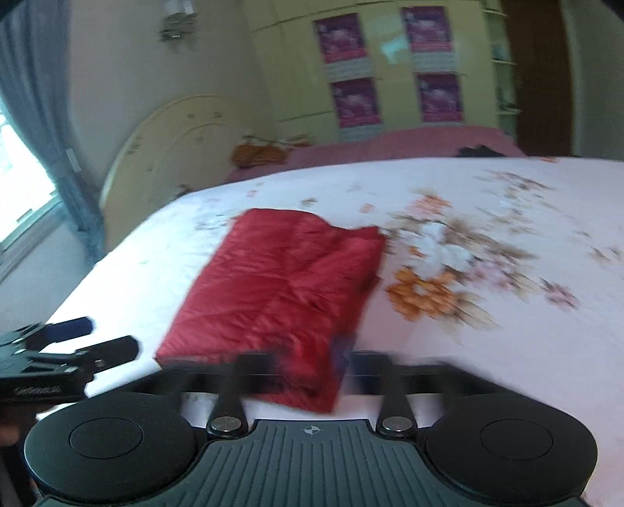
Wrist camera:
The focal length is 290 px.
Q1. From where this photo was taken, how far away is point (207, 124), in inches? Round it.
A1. 59 in

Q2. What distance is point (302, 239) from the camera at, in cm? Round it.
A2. 41 cm

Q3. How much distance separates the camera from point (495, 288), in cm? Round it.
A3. 34 cm

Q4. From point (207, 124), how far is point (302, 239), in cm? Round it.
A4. 148 cm

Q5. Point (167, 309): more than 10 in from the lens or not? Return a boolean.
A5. true

